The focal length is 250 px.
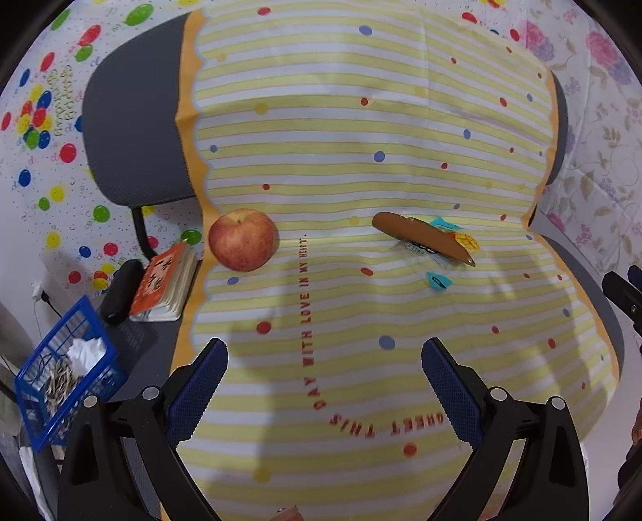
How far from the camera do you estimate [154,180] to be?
0.823ft

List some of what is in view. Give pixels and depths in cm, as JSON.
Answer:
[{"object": "apple", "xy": [243, 239], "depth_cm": 25.5}, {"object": "striped cloth", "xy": [362, 121], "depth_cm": 23.5}]

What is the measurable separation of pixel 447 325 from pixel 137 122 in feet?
1.40

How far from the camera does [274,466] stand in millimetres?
141

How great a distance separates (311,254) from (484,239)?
0.881 ft

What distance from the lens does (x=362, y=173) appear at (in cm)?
28.1

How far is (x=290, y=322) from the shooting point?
234 millimetres

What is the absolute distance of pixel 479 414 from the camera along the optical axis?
0.06 meters

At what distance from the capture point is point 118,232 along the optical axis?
409 millimetres

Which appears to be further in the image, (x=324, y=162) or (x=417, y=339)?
(x=324, y=162)

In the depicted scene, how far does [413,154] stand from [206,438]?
373 mm

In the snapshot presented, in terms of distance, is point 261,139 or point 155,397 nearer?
point 155,397

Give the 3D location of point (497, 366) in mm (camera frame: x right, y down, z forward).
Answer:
(166, 89, 180)

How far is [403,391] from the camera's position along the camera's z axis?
0.17 meters

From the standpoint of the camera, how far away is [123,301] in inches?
9.26

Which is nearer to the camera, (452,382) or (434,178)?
(452,382)

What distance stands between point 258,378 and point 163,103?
0.32 meters

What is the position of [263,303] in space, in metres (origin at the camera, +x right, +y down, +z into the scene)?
(-0.063, 0.032, 0.254)
